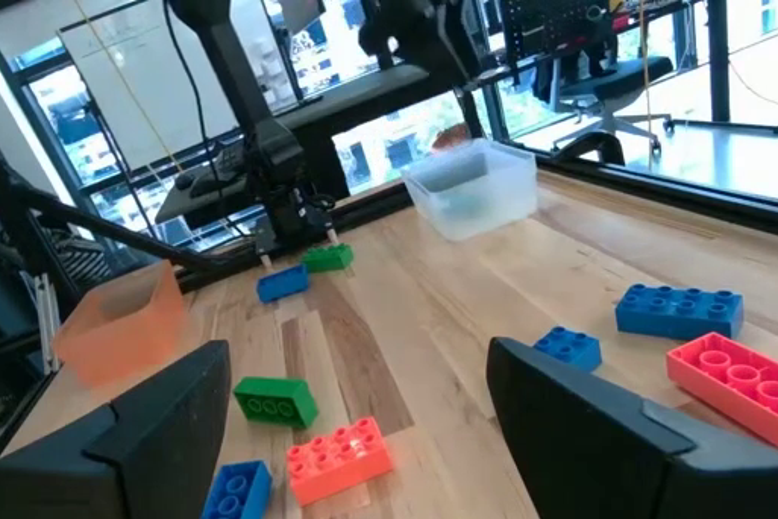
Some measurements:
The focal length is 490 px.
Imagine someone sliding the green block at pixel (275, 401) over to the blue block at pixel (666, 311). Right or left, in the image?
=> right
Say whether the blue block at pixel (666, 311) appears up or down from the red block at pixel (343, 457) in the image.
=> up
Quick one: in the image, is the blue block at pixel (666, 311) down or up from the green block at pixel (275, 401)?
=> up
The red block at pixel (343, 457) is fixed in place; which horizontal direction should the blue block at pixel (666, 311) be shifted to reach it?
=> left
